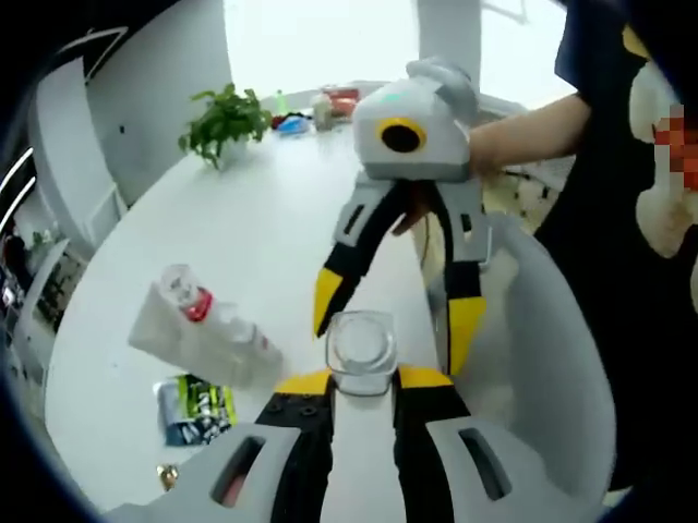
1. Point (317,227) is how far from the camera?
46.9 centimetres.
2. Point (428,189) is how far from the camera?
16.2 centimetres.
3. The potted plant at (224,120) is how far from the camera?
61.4 centimetres.
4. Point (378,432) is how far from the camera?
21.7 centimetres.
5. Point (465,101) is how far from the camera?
10.6 centimetres.
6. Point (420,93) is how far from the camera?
10.0 centimetres.
